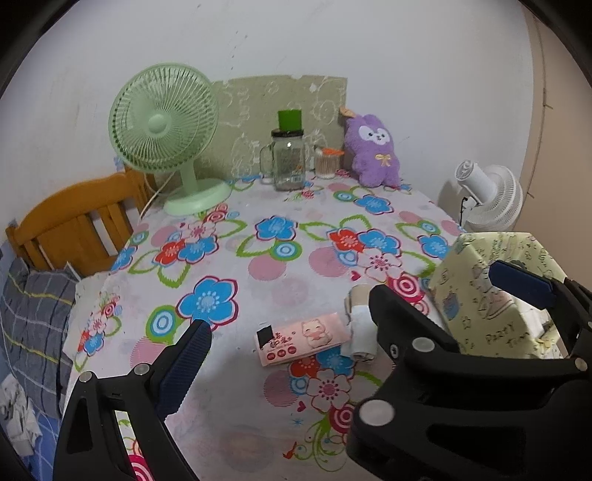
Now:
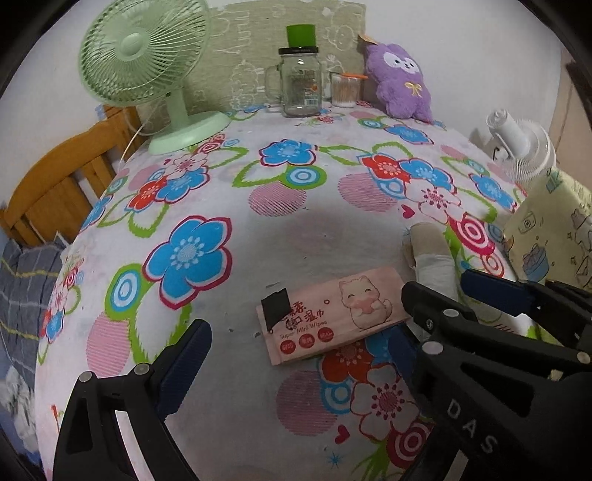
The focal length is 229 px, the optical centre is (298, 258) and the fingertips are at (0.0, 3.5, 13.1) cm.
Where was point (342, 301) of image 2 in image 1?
[302, 332]
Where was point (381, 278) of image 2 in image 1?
[327, 320]
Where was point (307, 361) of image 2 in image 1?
[282, 365]
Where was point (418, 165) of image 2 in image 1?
[373, 235]
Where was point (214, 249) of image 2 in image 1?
[226, 300]
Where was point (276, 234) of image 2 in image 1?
[266, 293]
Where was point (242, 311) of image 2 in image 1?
[245, 338]
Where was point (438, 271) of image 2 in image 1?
[364, 316]
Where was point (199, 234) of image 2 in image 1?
[215, 289]
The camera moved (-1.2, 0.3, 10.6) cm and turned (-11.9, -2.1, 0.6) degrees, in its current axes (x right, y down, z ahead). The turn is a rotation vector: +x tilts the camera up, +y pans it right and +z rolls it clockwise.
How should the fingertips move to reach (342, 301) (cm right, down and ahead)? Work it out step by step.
In image 1: (302, 332)
Lens distortion: small
Without the rotation = (302, 332) rotated by (11.9, 2.1, -0.6) degrees = (311, 282)
Parallax in x = 311 - 342 = -31 px
Pixels from centre = 311 - 298 = 13 px
Depth = (focal length * move right - pixels from centre * move ahead) / parallax = (229 * (-1.2) - 13 * 10.6) / (-31) = (-274.8 - 137.8) / (-31) = -412.6 / (-31) = 13.3 cm
Right of the camera = (x - centre x) * depth / focal length = (342 - 298) * 13.3 / 229 = 2.6 cm
Down from the camera = (y - centre y) * depth / focal length = (301 - 258) * 13.3 / 229 = 2.5 cm
Offset = (right, down, depth) - fingertips = (2.6, 2.5, 13.3) - (0.0, 3.5, 13.1) = (2.6, -1.0, 0.2) cm
Between the fingers? maybe
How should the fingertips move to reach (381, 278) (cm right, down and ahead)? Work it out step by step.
In image 1: (327, 320)
Lens distortion: small
Without the rotation = (327, 320) rotated by (11.9, 2.1, -0.6) degrees = (335, 271)
Parallax in x = 335 - 381 = -46 px
Pixels from centre = 335 - 298 = 37 px
Depth = (focal length * move right - pixels from centre * move ahead) / parallax = (229 * (-1.2) - 37 * 10.6) / (-46) = (-274.8 - 392.2) / (-46) = -667 / (-46) = 14.5 cm
Right of the camera ~ 5.5 cm
Down from the camera ~ 1.3 cm
Offset = (right, down, depth) - fingertips = (5.5, 1.3, 14.5) - (0.0, 3.5, 13.1) = (5.5, -2.2, 1.4) cm
Between the fingers? no
